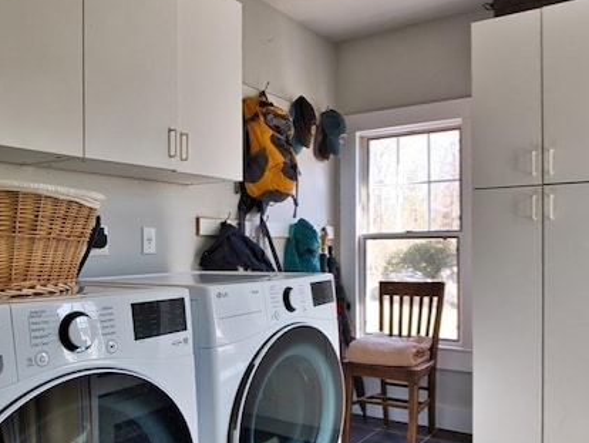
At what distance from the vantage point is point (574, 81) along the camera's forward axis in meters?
2.29

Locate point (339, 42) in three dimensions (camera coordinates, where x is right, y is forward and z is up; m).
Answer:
(0.30, 3.61, 1.19)

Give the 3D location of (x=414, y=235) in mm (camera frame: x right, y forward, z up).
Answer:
(757, 3314, -92)

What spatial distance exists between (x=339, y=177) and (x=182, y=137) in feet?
5.60

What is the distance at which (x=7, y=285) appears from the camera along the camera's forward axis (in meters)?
1.09

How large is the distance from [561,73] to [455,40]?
949 mm

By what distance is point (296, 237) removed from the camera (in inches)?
120

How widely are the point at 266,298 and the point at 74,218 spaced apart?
579 mm

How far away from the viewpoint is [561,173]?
2314 millimetres

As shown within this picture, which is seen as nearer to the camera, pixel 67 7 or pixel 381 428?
pixel 67 7

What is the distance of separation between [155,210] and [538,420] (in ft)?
6.30

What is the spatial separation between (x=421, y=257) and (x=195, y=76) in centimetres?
185

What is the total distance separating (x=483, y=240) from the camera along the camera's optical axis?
8.17 feet

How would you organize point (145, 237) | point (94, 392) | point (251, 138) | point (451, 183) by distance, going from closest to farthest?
point (94, 392), point (145, 237), point (251, 138), point (451, 183)

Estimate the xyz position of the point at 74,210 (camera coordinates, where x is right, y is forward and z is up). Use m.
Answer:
(-0.49, 1.21, 0.02)

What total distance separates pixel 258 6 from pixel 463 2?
3.73 feet

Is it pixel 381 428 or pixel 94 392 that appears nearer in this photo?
pixel 94 392

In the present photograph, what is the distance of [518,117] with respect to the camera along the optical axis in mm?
2423

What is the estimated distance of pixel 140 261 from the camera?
2225 mm

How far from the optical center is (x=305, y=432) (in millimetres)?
1698

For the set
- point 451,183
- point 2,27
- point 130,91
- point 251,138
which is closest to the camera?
point 2,27

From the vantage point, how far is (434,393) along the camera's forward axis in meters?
3.00

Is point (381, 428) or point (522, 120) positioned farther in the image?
point (381, 428)
